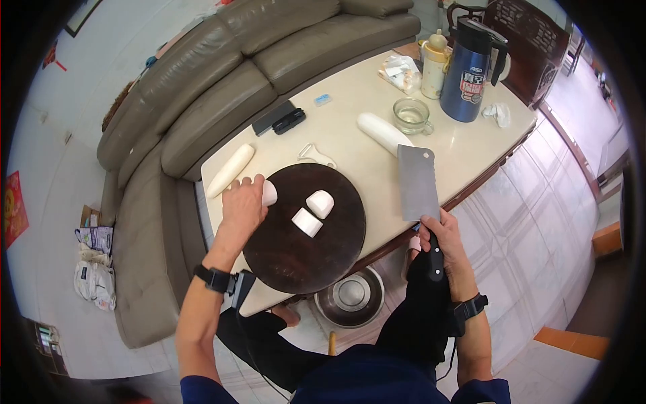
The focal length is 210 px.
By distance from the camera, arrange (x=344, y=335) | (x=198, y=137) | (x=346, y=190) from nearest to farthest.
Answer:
(x=346, y=190), (x=344, y=335), (x=198, y=137)

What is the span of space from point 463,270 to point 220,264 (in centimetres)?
41.2

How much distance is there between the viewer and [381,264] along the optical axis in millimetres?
891

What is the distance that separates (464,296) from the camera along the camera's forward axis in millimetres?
292

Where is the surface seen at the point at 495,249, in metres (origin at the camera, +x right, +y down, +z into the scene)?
(0.856, 0.177, 0.738)

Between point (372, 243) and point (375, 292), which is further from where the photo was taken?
point (375, 292)

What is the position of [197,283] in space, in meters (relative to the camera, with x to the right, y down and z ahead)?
(-0.202, 0.114, 0.278)

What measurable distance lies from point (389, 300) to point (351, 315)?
0.614 ft

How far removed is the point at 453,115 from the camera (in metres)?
0.478

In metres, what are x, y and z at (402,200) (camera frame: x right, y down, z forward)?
(0.158, -0.024, 0.383)

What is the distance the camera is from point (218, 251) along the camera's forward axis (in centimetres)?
29.9

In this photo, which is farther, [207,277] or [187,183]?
[187,183]

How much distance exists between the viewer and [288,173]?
518 mm

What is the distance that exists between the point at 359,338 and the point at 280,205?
28.85 inches

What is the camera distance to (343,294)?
1.216 meters

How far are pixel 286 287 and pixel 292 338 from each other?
64.3 centimetres

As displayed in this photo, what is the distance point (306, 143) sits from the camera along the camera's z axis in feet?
1.900

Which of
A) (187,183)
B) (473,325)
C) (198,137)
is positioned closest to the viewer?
(473,325)

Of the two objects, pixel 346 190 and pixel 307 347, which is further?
pixel 307 347

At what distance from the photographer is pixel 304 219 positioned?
41.6 cm

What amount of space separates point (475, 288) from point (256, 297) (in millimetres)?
512

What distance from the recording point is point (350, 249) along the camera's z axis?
16.59 inches

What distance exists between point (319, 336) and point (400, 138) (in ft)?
2.889
